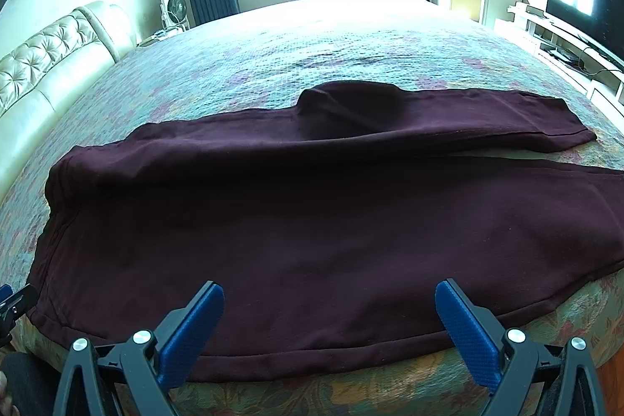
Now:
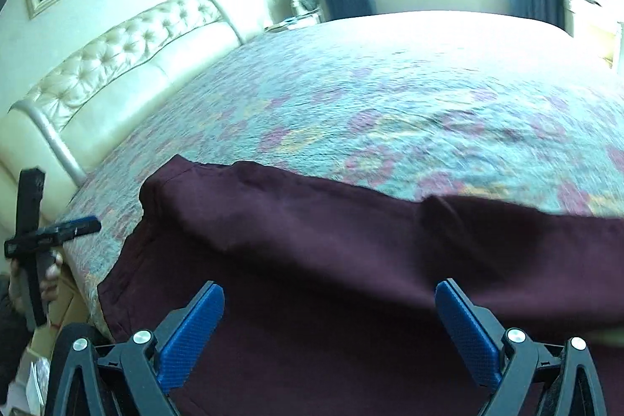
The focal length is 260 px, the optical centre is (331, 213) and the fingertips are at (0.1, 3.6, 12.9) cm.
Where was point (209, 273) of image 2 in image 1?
[122, 214]
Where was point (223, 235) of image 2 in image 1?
[131, 166]
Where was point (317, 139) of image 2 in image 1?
[200, 98]
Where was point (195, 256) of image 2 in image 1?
[108, 208]
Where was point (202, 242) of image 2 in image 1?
[112, 183]
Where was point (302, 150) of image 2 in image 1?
[189, 107]
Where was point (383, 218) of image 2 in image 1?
[268, 122]
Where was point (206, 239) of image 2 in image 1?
[116, 174]
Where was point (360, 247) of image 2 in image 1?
[253, 141]
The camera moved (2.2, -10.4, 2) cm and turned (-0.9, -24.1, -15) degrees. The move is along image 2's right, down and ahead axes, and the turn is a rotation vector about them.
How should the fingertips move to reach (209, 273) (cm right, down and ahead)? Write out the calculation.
Match in image 1: (122, 214)
Lens distortion: too large to triangulate
Estimated depth ≈ 23.7 cm
Right of the camera ≈ -12.3 cm
Down from the camera ≈ 6.0 cm
Offset = (right, down, depth) − fingertips = (-12.3, 6.0, 23.7) − (0.1, 3.6, 12.9) = (-12.4, 2.4, 10.8) cm
Between the fingers? no
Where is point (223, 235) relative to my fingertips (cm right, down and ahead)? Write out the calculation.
Match in image 1: (131, 166)
Lens distortion: too large to triangulate
Estimated depth ≈ 23.6 cm
Right of the camera ≈ -10.4 cm
Down from the camera ≈ 2.1 cm
Offset = (right, down, depth) − fingertips = (-10.4, 2.1, 23.6) − (0.1, 3.6, 12.9) = (-10.5, -1.5, 10.7) cm
Between the fingers? no
